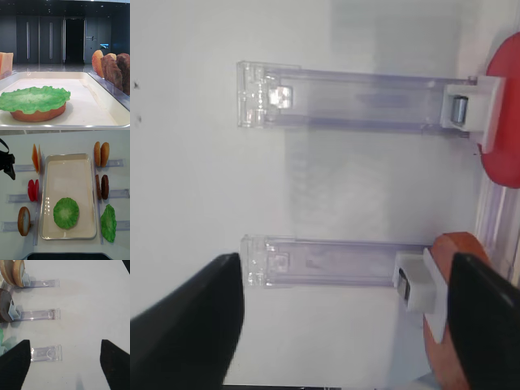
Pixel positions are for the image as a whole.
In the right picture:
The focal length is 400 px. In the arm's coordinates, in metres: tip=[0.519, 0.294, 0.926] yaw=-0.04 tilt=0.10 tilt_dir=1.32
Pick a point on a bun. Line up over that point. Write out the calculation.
Bun: pixel (439, 358)
Spot straight below the gripper: (337, 159)
Gap right in the picture ≈ 0.058 m
Gap up in the picture ≈ -0.106 m
Picture right, in the arm's axes = (cos(yaw), sin(yaw)) = (cos(-0.04), sin(-0.04)) = (0.999, -0.040)
Picture up, in the arm's axes = (-sin(yaw), cos(yaw)) = (0.040, 0.999)
Move = gap right × picture right + gap up × picture up = 0.058 × (0.999, -0.040) + (-0.106) × (0.040, 0.999) = (0.054, -0.108) m
Target = tip + move = (0.519, 0.294) + (0.054, -0.108) = (0.573, 0.186) m
Distance to move = √(0.054² + (-0.108)²) = 0.121 m
Lined up already (within 0.02 m)? 0.121 ≥ 0.02, so no
